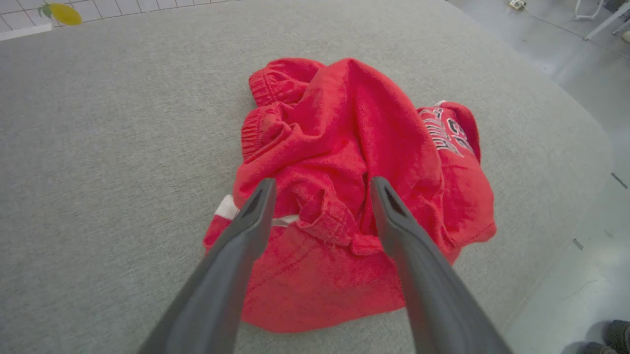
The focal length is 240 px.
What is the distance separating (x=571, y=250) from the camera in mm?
230

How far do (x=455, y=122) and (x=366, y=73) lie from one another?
10.7 cm

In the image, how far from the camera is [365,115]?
17.0cm

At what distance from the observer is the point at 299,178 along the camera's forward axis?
0.469 feet

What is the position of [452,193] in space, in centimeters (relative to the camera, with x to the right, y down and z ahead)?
(9.8, 1.8, 17.0)

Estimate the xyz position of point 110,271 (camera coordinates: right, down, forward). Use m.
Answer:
(-0.116, 0.059, 0.135)

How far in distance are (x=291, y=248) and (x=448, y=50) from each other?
14.68 inches

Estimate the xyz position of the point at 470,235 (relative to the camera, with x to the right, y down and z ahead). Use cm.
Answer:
(10.2, 4.4, 15.5)

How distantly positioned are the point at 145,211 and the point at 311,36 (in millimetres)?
256

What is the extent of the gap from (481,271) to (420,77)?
0.22 metres

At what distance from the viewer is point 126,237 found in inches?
5.68

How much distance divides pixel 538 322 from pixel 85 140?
38.3 centimetres

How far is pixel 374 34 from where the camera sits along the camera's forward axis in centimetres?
32.9

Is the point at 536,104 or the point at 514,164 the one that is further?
the point at 536,104

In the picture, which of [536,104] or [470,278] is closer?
[470,278]

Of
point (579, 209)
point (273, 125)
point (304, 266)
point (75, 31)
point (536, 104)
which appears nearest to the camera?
point (304, 266)

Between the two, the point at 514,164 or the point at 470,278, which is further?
the point at 514,164

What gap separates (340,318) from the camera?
14.6 cm

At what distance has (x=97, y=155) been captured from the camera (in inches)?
6.49

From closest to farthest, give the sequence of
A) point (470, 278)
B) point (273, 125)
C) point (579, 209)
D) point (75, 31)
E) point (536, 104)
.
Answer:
point (273, 125) < point (470, 278) < point (75, 31) < point (579, 209) < point (536, 104)

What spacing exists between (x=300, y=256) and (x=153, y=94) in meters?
0.18

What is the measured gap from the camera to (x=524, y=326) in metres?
0.19

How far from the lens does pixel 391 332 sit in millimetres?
160
